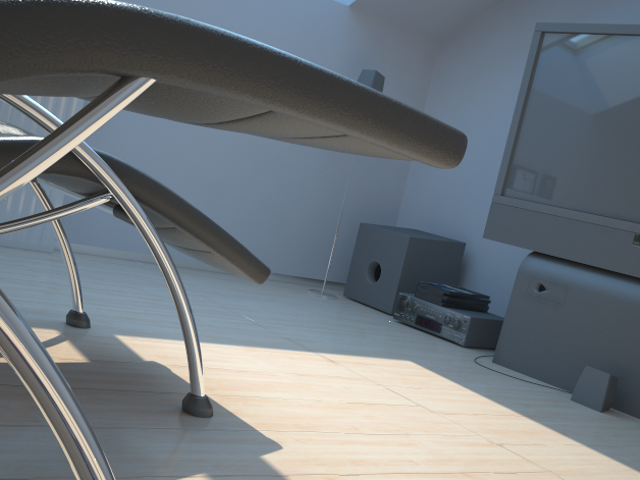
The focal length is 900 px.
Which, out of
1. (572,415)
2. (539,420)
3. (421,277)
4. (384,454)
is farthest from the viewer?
(421,277)

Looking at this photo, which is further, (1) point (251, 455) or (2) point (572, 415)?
(2) point (572, 415)

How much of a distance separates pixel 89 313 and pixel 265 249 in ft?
6.39

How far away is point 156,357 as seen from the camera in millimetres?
2513

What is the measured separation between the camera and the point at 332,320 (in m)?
3.93

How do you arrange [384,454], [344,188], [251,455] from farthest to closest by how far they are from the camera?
[344,188] > [384,454] > [251,455]

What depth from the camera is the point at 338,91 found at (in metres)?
1.00

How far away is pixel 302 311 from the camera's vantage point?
3.99 m

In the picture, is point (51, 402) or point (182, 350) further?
point (182, 350)

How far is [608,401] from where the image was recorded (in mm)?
3300

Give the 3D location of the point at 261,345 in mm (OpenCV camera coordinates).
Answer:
(-197, 355, 3016)

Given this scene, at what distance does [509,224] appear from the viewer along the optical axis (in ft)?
12.8

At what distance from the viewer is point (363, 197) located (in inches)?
200

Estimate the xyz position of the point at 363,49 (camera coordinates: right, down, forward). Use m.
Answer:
(0.23, -1.03, 4.90)

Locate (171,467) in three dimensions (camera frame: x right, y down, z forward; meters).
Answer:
(-0.28, 0.43, 1.68)

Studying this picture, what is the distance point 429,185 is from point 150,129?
1661 mm

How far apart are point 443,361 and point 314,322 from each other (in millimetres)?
563

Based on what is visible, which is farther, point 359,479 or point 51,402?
point 359,479

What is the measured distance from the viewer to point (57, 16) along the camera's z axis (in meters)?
0.79

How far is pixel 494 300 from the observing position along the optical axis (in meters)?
4.61

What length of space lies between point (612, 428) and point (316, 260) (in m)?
2.25

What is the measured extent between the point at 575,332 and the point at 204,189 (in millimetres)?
1929

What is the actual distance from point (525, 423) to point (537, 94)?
1641 mm
